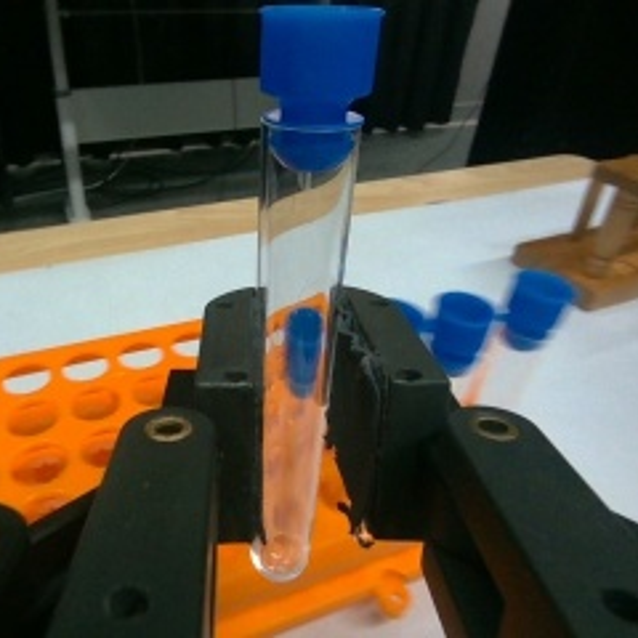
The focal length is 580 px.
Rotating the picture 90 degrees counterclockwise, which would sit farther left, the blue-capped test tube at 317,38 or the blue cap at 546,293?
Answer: The blue-capped test tube
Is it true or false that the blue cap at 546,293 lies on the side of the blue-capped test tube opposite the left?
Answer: True
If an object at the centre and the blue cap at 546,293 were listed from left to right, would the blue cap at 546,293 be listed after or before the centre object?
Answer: After
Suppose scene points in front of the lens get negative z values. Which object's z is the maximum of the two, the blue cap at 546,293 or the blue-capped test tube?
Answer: The blue-capped test tube
